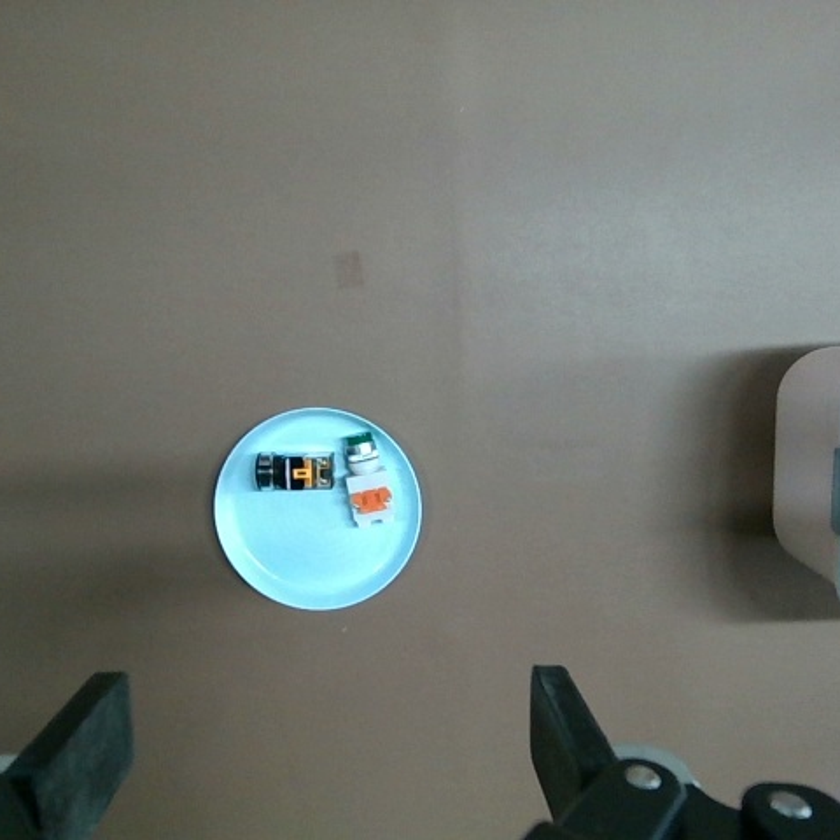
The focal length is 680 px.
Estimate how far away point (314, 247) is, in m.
0.594
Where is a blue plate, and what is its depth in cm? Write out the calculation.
Position in the image: (293, 543)
Opposite edges: (214, 508), (420, 508)
Apparent size = 420 − 214 = 206 px
True size ≈ 18.5 cm
Depth = focal length × true size ÷ apparent size = 680 × 18.5 ÷ 206 = 61.1 cm
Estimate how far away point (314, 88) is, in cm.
57.9
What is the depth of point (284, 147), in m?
0.584
